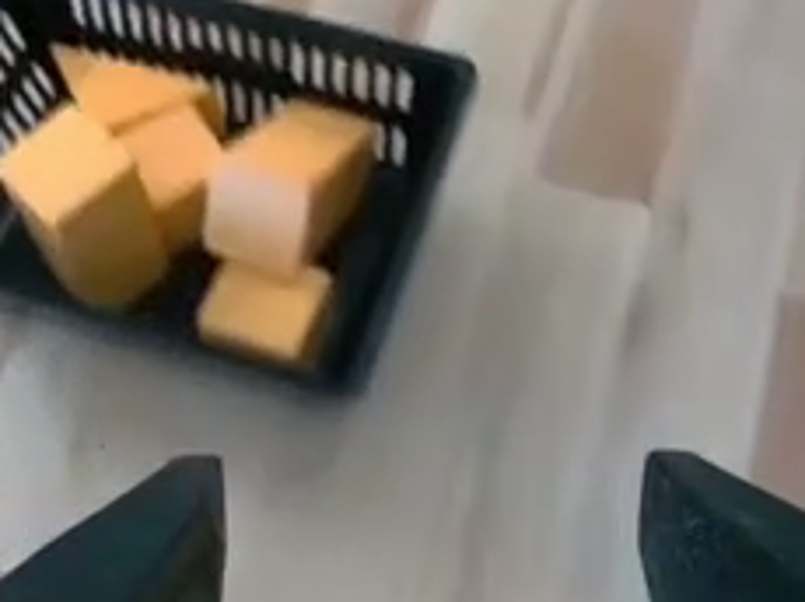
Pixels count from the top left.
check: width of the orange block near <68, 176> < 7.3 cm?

yep

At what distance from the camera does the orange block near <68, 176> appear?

About 31 cm from the camera.

